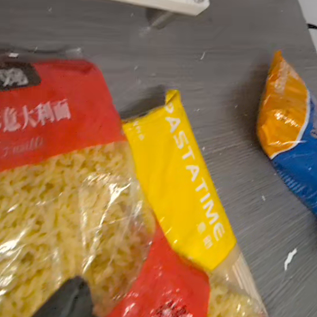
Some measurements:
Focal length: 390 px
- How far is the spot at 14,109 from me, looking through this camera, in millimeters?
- 256 millimeters
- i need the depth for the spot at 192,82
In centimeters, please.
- 43.5 centimeters
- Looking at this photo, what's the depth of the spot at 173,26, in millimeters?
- 438 millimeters
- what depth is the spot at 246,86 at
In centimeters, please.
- 50.1 centimeters
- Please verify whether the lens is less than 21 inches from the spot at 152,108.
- yes
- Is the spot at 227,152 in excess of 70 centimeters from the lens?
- no
